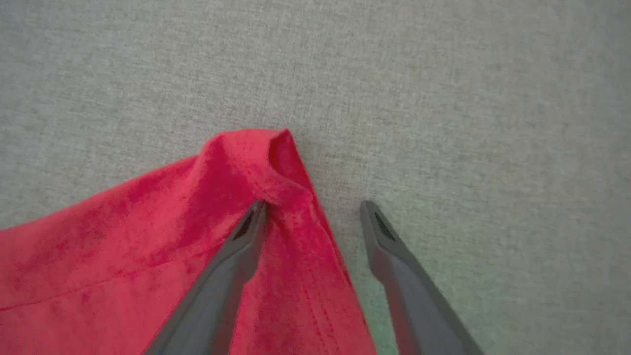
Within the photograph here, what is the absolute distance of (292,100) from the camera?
0.352ft

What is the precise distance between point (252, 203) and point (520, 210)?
0.384ft

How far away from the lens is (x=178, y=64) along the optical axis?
10.8cm

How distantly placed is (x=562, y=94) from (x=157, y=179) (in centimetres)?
19.4

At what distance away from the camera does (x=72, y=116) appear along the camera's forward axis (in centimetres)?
10.4

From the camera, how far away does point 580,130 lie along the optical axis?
113 millimetres

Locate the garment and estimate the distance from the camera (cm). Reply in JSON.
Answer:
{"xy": [147, 237], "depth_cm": 10.0}

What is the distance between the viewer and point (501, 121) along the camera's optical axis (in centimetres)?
11.1

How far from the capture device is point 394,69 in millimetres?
112

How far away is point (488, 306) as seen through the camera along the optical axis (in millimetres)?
100

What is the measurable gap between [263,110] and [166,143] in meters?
0.04

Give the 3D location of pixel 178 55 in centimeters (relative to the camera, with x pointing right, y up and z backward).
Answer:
(-6.2, 5.5, -10.9)

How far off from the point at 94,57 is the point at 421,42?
153mm

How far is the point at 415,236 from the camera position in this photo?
10.2 cm

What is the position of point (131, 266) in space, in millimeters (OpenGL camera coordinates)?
(-75, -37, -98)
